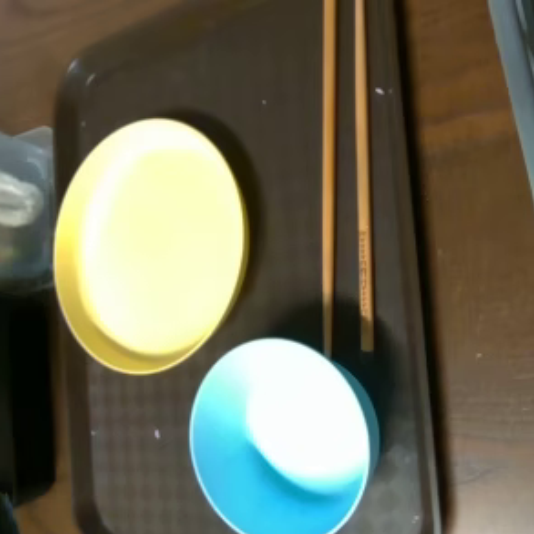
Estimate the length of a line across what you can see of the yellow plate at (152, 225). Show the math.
True size ≈ 18.4 cm
Opposite edges: (150, 119), (150, 372)
Apparent size = 372 - 119 = 253 px
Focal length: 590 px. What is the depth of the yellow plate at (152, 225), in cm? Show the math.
Depth = focal length × true size / apparent size = 590 × 18.4 / 253 = 42.9 cm
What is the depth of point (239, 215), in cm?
38.9
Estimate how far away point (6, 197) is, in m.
0.473
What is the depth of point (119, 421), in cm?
45.9
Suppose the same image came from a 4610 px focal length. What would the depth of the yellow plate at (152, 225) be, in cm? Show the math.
Depth = focal length × true size / apparent size = 4610 × 18.4 / 253 = 335.3 cm
